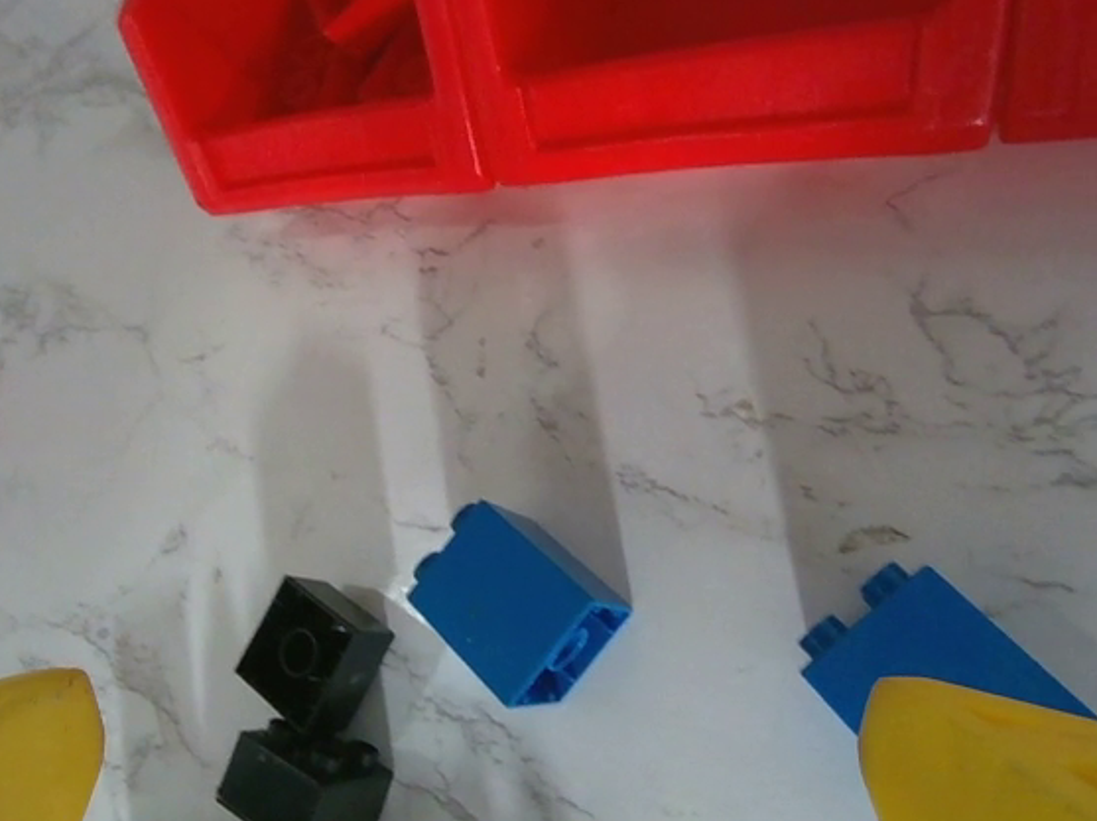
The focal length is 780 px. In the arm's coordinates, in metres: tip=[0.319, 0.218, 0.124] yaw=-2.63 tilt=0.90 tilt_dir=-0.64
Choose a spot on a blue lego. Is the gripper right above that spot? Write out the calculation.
Blue lego: pixel (520, 605)
Going straight down, the gripper lands at: (694, 713)
Gap right in the image ≈ -0.030 m
Gap up in the image ≈ 0.024 m
Image right, in the arm's axes = (cos(yaw), sin(yaw)) = (cos(-2.63), sin(-2.63)) = (-0.872, -0.490)
Image up, in the arm's axes = (-sin(yaw), cos(yaw)) = (0.490, -0.872)
Move = gap right × image right + gap up × image up = -0.030 × (-0.872, -0.490) + 0.024 × (0.490, -0.872) = (0.038, -0.006) m
Target = tip + move = (0.319, 0.218) + (0.038, -0.006) = (0.357, 0.212) m
Length of the move = √(0.038² + (-0.006)²) = 0.038 m
Lined up (within 0.02 m)? 0.038 ≥ 0.02, so no
